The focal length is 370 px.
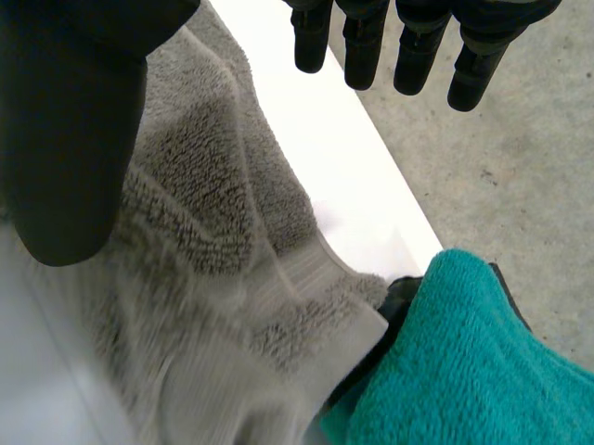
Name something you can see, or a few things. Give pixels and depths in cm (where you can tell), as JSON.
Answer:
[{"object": "grey towel", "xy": [204, 279]}, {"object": "teal towel", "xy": [445, 371], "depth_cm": 15.8}]

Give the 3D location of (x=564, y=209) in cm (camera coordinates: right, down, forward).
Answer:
(37.4, -1.4, 50.0)

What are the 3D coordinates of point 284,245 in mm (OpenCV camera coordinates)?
(-6, 17, 241)

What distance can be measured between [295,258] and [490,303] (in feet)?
0.41

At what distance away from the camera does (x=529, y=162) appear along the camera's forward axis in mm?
509

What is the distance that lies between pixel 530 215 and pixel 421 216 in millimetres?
149

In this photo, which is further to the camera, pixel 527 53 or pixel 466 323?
pixel 527 53

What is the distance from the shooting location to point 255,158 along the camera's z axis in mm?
249

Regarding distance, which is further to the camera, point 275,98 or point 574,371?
point 275,98

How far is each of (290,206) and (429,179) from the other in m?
0.39

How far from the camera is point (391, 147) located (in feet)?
1.95

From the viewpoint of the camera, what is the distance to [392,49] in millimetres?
565

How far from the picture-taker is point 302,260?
24.5cm

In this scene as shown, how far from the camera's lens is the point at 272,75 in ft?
1.15

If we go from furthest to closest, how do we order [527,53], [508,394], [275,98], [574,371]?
[527,53]
[275,98]
[574,371]
[508,394]

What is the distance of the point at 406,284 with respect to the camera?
0.27m

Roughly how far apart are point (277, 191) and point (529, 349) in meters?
0.19

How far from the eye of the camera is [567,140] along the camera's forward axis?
0.48 meters
